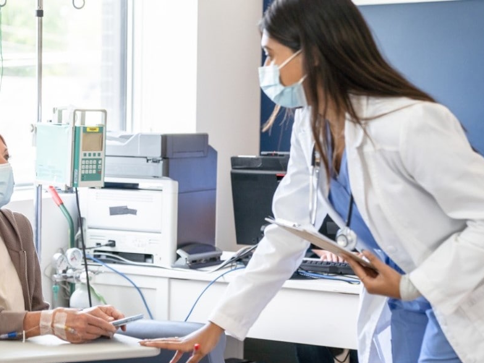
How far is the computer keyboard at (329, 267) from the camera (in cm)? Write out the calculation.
Opposite edges: (299, 266), (353, 271)
Real span ~ 17.5 cm
Span in pixels = sqrt((353 - 299)**2 + (271 - 266)**2) = 54 px
Focal length ~ 840 px
Depth = focal length * real span / span in pixels = 840 * 17.5 / 54 = 272.2 cm
